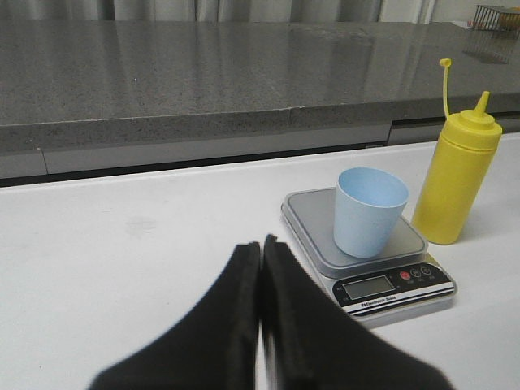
From the camera, how far is the cup in m?
About 0.40 m.
For my lab report, what is the width of the cup in m?
About 0.07 m.
What would the cup measure tip to tip in m?
About 0.10 m.
camera to the scale distance pls
I need it in m.
About 0.51 m.
